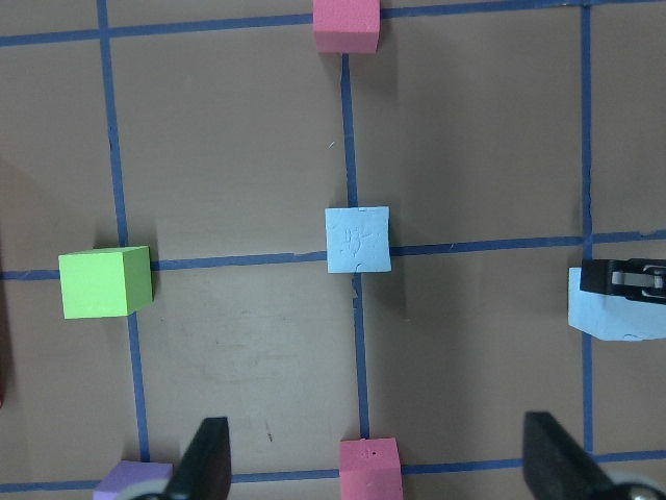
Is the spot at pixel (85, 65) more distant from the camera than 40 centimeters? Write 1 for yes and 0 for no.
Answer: 1
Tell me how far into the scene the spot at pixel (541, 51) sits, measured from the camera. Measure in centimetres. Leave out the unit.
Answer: 48.0
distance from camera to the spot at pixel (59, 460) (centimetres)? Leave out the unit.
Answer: 52.4
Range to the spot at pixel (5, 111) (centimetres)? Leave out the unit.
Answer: 49.1
